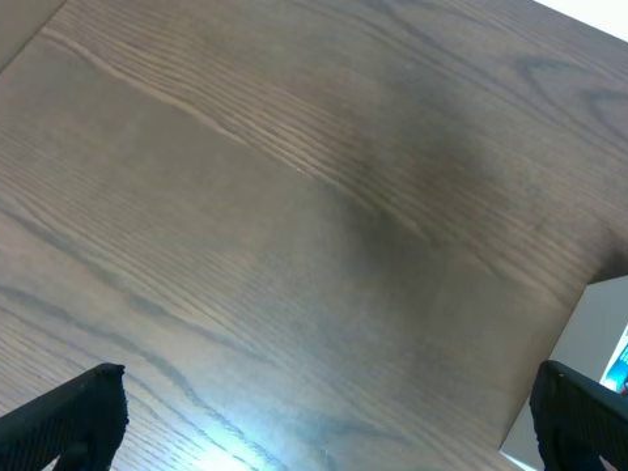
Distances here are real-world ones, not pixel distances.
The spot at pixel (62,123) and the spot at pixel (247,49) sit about 0.222m from each other.
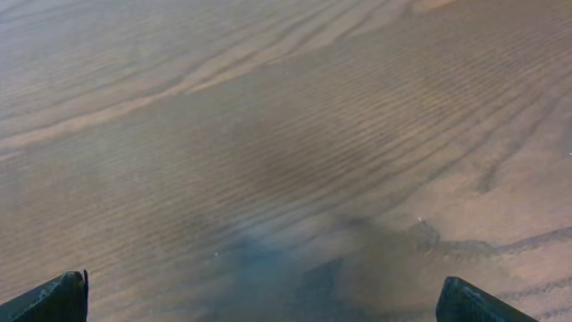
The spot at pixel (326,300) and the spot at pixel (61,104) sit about 0.280m from each other.
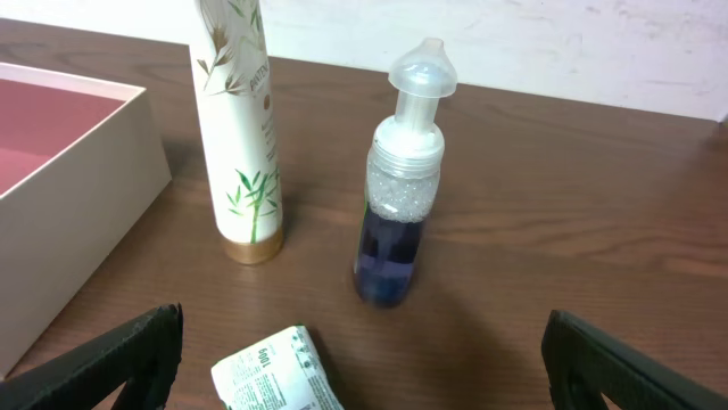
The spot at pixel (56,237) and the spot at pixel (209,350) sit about 0.125m from each other.
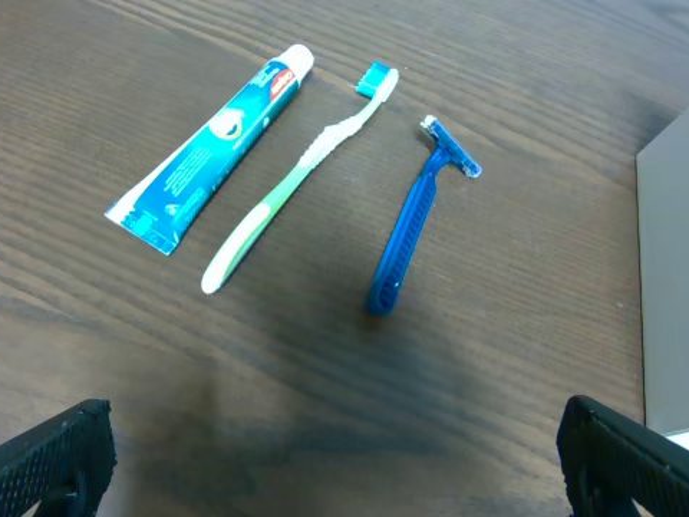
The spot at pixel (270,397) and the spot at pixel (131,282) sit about 0.077m from each other.
